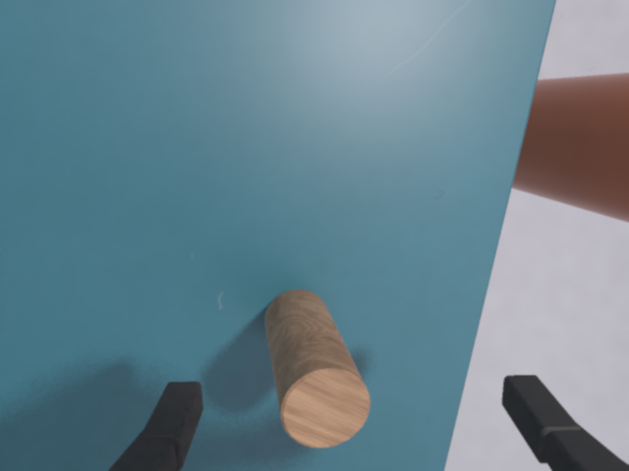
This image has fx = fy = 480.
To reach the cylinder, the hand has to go left.
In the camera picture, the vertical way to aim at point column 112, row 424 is down.
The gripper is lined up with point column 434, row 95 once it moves 1 inch to the right and 3 inches up.
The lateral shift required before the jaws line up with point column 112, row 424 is 4 inches to the left.
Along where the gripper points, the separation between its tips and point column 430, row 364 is 3 inches.
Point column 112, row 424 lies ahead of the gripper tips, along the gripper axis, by 2 inches.
